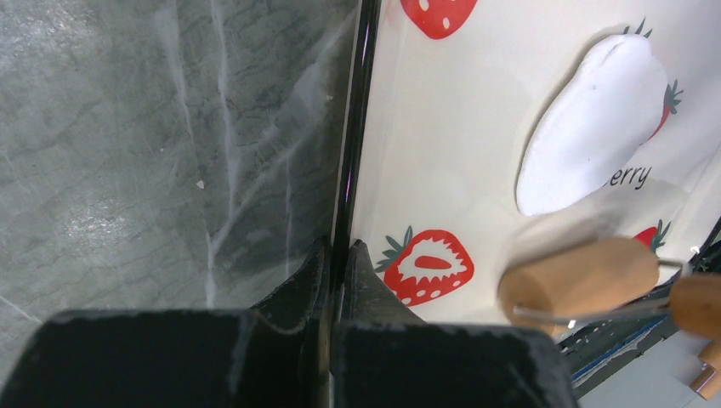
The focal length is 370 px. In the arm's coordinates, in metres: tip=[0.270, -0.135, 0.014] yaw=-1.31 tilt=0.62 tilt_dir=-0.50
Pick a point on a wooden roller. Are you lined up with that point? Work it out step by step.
Wooden roller: at (594, 276)
Spot straight below the gripper: (337, 240)
Offset right in the image ~ 0.143 m
Offset up in the image ~ -0.044 m
Image right, in the arm's axes = (cos(yaw), sin(yaw)) = (cos(-1.31), sin(-1.31)) = (0.258, -0.966)
Image up, in the arm's axes = (-sin(yaw), cos(yaw)) = (0.966, 0.258)
Move = offset right * image right + offset up * image up = 0.143 * (0.258, -0.966) + (-0.044) * (0.966, 0.258) = (-0.006, -0.149) m
New position = tip + move = (0.270, -0.135) + (-0.006, -0.149) = (0.264, -0.284) m
Length of the move = sqrt((-0.006)**2 + (-0.149)**2) = 0.149 m
Lined up (within 0.02 m)? 0.149 >= 0.02, so no
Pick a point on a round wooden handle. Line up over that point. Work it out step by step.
Round wooden handle: at (695, 305)
Spot straight below the gripper: (337, 240)
Offset right in the image ~ 0.135 m
Offset up in the image ~ -0.026 m
Image right, in the arm's axes = (cos(yaw), sin(yaw)) = (cos(-1.31), sin(-1.31)) = (0.258, -0.966)
Image up, in the arm's axes = (-sin(yaw), cos(yaw)) = (0.966, 0.258)
Move = offset right * image right + offset up * image up = 0.135 * (0.258, -0.966) + (-0.026) * (0.966, 0.258) = (0.010, -0.137) m
New position = tip + move = (0.270, -0.135) + (0.010, -0.137) = (0.280, -0.272) m
Length of the move = sqrt(0.010**2 + (-0.137)**2) = 0.137 m
Lined up already (within 0.02 m)? 0.137 >= 0.02, so no
